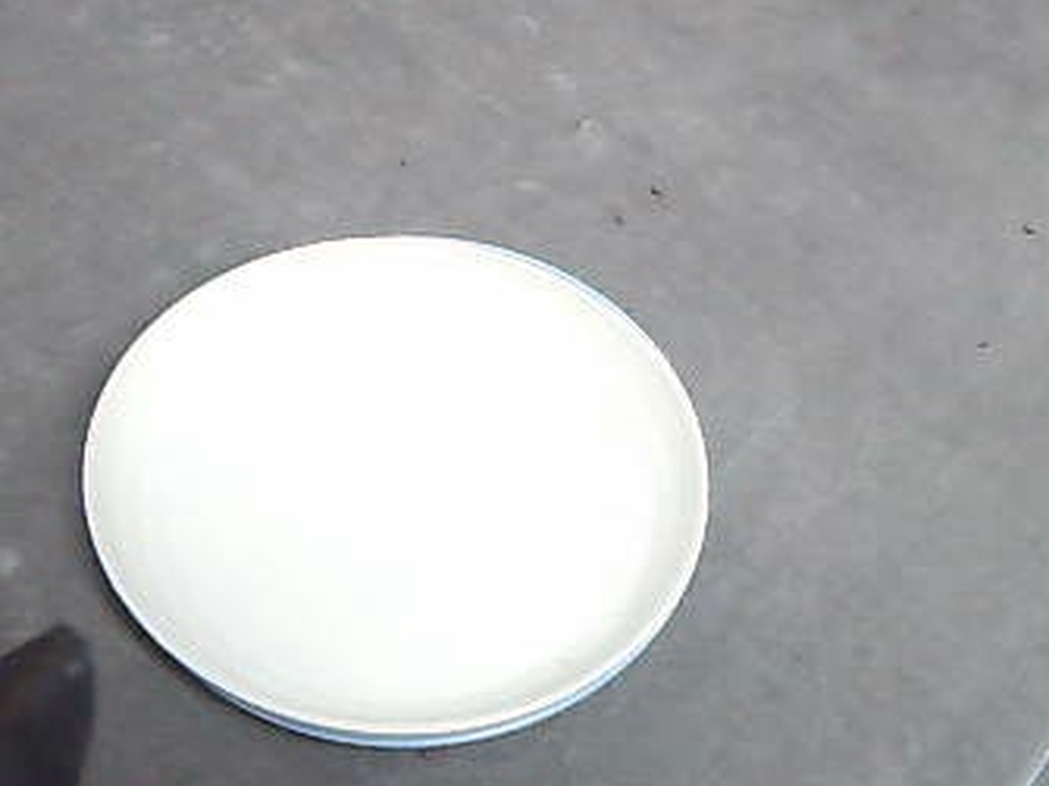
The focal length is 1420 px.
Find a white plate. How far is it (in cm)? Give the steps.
Pixel: (399, 486)
Edge pixels: (82, 491), (709, 491)
Apparent size = 709 − 82 = 627 px
Real size ≈ 20.9 cm
Distance = focal length × real size / apparent size = 1420 × 20.9 / 627 = 47.3 cm
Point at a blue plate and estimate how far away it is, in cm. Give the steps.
Pixel: (355, 734)
Edge pixels: (82, 491), (709, 491)
Apparent size = 709 − 82 = 627 px
Real size ≈ 20.9 cm
Distance = focal length × real size / apparent size = 1420 × 20.9 / 627 = 47.3 cm
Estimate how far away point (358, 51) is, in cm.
63.9
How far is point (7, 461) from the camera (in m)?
0.485
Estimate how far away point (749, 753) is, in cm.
45.8
